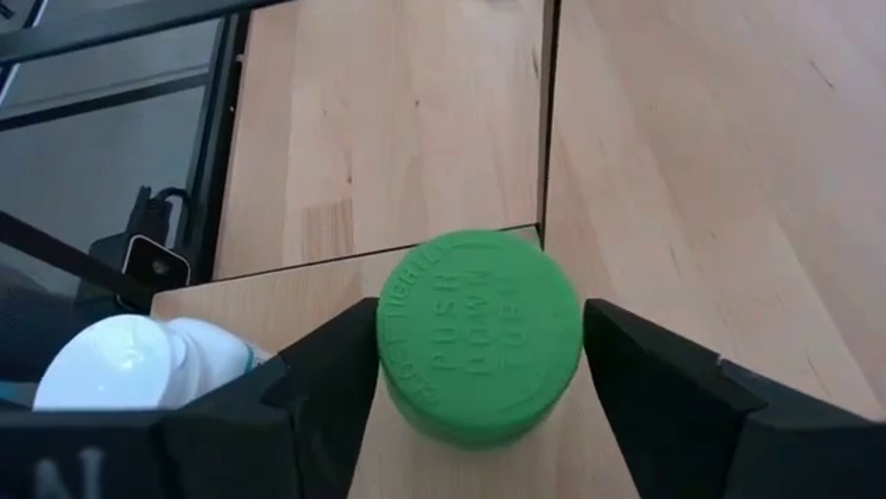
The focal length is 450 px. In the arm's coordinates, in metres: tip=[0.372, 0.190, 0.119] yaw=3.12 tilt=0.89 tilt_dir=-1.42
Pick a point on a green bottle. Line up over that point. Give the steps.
Green bottle: pixel (478, 337)
Spot straight below the gripper: (486, 324)
Gap right in the picture ≈ 0.000 m
Gap up in the picture ≈ -0.009 m
Picture right, in the arm's axes = (cos(yaw), sin(yaw)) = (cos(3.12), sin(3.12)) = (-1.000, 0.022)
Picture up, in the arm's axes = (-sin(yaw), cos(yaw)) = (-0.022, -1.000)
Move = gap right × picture right + gap up × picture up = 0.000 × (-1.000, 0.022) + (-0.009) × (-0.022, -1.000) = (0.000, 0.009) m
Target = tip + move = (0.372, 0.190) + (0.000, 0.009) = (0.372, 0.199) m
Distance to move = √(0.000² + 0.009²) = 0.009 m
Lined up before moving (within 0.02 m)? 0.009 < 0.02, so yes
